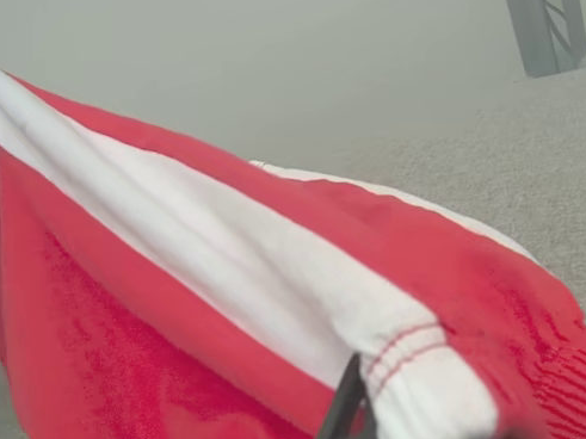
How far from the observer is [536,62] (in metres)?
0.642

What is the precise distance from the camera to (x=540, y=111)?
31.4 centimetres

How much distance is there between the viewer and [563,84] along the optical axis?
1.101ft

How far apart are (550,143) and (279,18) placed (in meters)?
0.524

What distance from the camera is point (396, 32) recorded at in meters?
0.690

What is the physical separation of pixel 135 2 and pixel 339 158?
532mm

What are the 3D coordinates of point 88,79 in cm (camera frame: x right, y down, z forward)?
(-27.8, -19.0, 91.4)

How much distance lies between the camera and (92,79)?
91.2 cm

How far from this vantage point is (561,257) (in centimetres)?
20.2

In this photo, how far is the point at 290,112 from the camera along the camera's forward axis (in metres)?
0.805

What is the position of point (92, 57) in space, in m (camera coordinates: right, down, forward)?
(-0.265, -0.213, 0.889)

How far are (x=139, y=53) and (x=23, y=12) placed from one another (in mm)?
172

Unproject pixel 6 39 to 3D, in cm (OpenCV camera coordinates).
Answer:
(-39.2, -24.4, 93.3)

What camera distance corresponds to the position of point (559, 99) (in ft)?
1.033

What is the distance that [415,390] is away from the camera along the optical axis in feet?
0.245
